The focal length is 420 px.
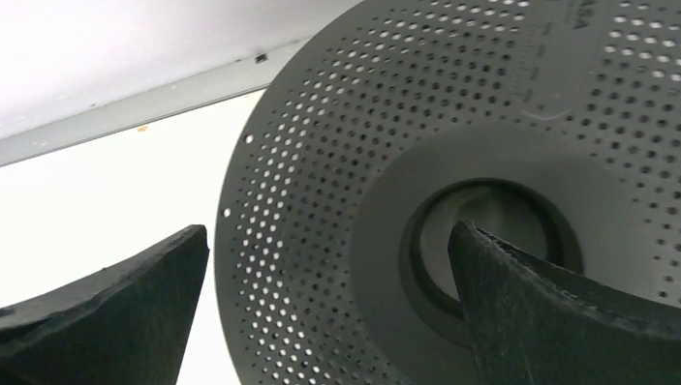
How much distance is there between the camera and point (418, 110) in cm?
13.7

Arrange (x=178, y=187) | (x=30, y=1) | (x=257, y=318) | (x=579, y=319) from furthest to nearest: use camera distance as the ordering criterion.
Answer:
(x=178, y=187) → (x=30, y=1) → (x=257, y=318) → (x=579, y=319)

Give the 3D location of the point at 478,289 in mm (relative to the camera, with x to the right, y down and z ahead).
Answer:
(40, 28, 123)

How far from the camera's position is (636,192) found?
119 millimetres

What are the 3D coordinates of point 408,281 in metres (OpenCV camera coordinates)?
(0.023, 0.030, 0.144)

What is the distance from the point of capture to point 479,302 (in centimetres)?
12.2

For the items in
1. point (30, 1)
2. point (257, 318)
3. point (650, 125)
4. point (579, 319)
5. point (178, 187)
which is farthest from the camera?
point (178, 187)

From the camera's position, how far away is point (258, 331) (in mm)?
150

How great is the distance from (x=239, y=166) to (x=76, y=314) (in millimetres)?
90

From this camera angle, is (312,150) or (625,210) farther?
(312,150)

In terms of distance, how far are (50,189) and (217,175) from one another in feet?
0.436

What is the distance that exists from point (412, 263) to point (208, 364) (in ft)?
0.506

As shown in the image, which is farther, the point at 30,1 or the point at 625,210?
the point at 30,1

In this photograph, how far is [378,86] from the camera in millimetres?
142

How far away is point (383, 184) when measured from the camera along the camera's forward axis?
5.51 inches

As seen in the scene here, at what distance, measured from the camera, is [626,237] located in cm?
12.0

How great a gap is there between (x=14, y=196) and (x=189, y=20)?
0.200 metres

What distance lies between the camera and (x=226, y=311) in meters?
0.155

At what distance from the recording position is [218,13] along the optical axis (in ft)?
0.664

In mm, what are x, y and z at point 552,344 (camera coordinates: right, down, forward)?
(41, 30, 82)

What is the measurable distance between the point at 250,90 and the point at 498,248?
0.176m

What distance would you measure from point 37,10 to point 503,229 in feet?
0.724
